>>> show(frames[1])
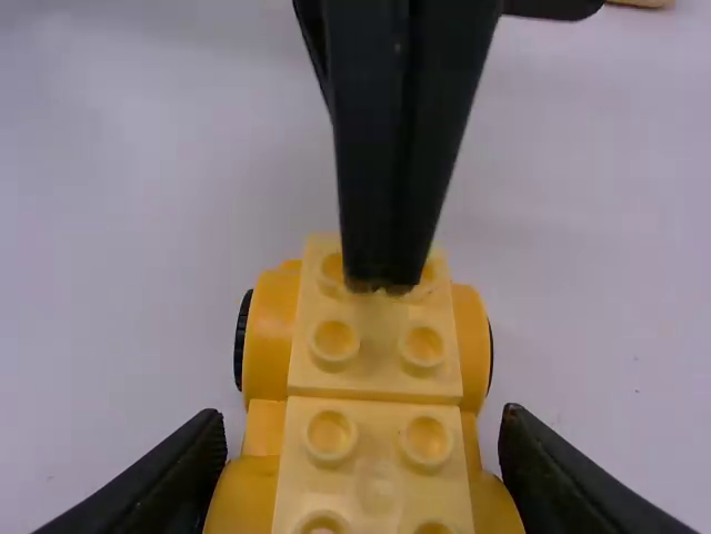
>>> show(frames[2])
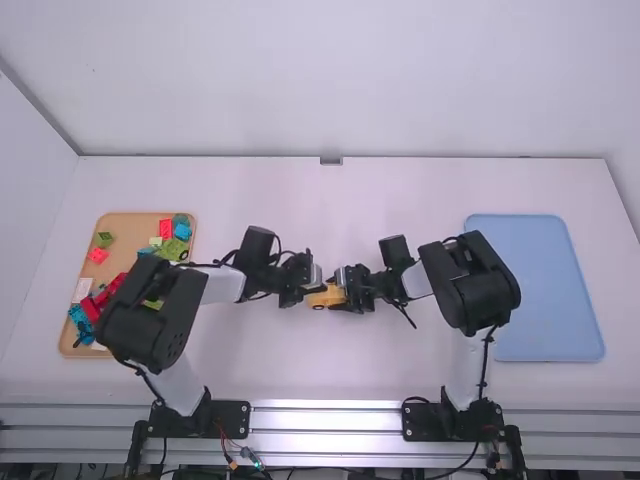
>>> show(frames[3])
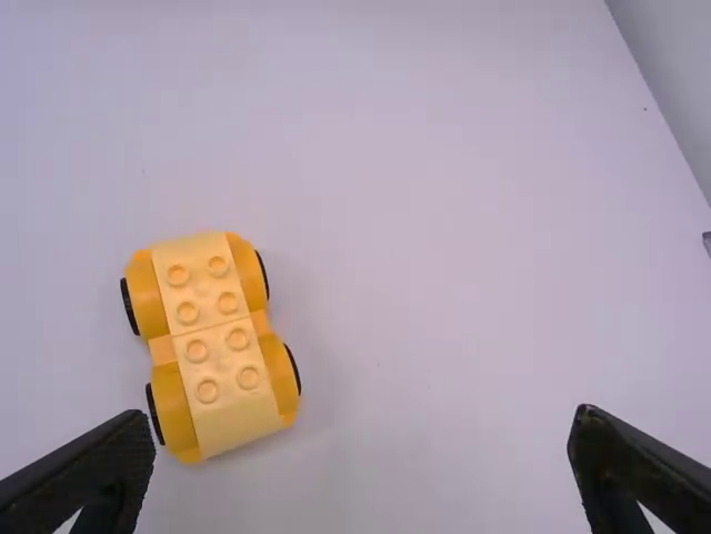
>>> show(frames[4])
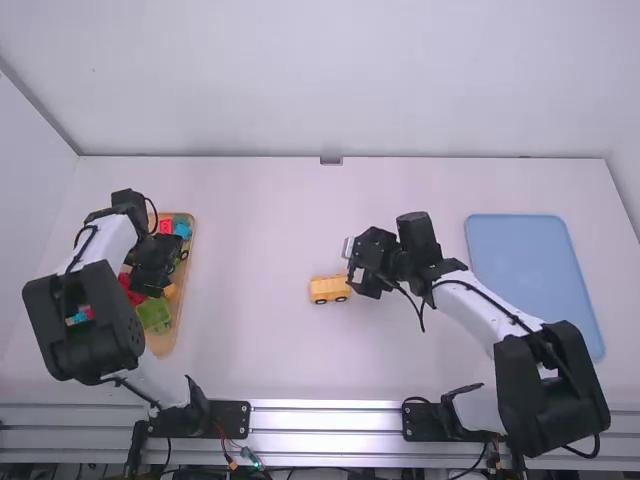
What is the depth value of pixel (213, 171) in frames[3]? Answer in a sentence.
Pixel (213, 171) in frames[3] is at a depth of 241 millimetres.
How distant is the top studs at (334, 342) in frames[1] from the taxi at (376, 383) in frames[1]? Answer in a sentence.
A string stretched from the taxi at (376, 383) in frames[1] to the top studs at (334, 342) in frames[1] would measure 11 millimetres.
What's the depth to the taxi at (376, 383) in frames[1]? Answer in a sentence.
The scene depth at the taxi at (376, 383) in frames[1] is 79 millimetres.
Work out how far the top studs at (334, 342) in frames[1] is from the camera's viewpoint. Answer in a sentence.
The range from the camera to the top studs at (334, 342) in frames[1] is 83 millimetres.
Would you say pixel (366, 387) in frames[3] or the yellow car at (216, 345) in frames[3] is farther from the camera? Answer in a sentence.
From the camera's viewpoint, the farther of pixel (366, 387) in frames[3] and the yellow car at (216, 345) in frames[3] is pixel (366, 387) in frames[3].
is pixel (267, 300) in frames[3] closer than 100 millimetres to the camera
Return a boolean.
false
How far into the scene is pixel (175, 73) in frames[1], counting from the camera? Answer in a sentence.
The camera sees pixel (175, 73) in frames[1] at a depth of 216 millimetres.
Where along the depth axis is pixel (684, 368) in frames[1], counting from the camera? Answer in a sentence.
From the lens, pixel (684, 368) in frames[1] is about 136 millimetres away.
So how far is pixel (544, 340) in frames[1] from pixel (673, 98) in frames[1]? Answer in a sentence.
The direct distance between pixel (544, 340) in frames[1] and pixel (673, 98) in frames[1] works out to 206 millimetres.
